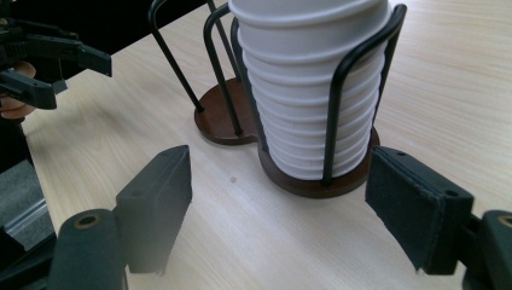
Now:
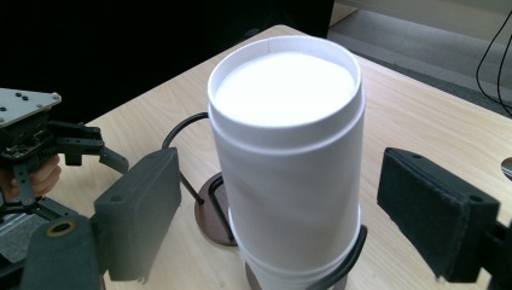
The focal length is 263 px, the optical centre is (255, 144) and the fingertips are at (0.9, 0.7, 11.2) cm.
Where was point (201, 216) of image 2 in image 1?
[202, 121]
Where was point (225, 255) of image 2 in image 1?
[233, 154]
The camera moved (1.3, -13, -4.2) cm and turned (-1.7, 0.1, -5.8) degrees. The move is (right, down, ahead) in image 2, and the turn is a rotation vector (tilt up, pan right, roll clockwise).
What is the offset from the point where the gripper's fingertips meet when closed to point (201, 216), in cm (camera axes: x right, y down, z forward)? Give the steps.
Match in image 1: (202, 121)
Lens distortion: small
With the camera's turn undone = (202, 121) rotated by (1.7, -0.1, 5.8) degrees = (204, 108)
Disparity in y = 108 - 216 = -108 px
Pixels from centre = 108 - 144 = -36 px
Depth = (focal length · move down - pixels from centre · move ahead) / disparity = (263 · (-13) - (-36) · (-4.2)) / (-108) = (-3419 - 151.2) / (-108) = -3570.2 / (-108) = 33.1 cm
Right of the camera = (x - centre x) · depth / focal length = (201 - 255) · 33.1 / 263 = -6.8 cm
Down from the camera = (y - centre y) · depth / focal length = (216 - 144) · 33.1 / 263 = 9.1 cm
From the fingertips = (right, down, depth) - fingertips = (-6.8, 9.1, 33.1) - (0.9, 0.7, 11.2) = (-7.7, 8.4, 21.9) cm
If I closed now, would that point be between the fingertips? no
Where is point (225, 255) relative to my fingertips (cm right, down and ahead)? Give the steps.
Match in image 1: (233, 154)
Lens distortion: small
With the camera's turn undone = (233, 154) rotated by (1.7, -0.1, 5.8) degrees = (232, 144)
Disparity in y = 144 - 255 = -111 px
Pixels from centre = 144 - 144 = 0 px
Depth = (focal length · move down - pixels from centre · move ahead) / disparity = (263 · (-13) - 0 · (-4.2)) / (-111) = (-3419 - 0) / (-111) = -3419 / (-111) = 30.8 cm
Right of the camera = (x - centre x) · depth / focal length = (225 - 255) · 30.8 / 263 = -3.5 cm
Down from the camera = (y - centre y) · depth / focal length = (255 - 144) · 30.8 / 263 = 13.0 cm
From the fingertips = (right, down, depth) - fingertips = (-3.5, 13.0, 30.8) - (0.9, 0.7, 11.2) = (-4.4, 12.3, 19.6) cm
If I closed now, would that point be between the fingertips? no
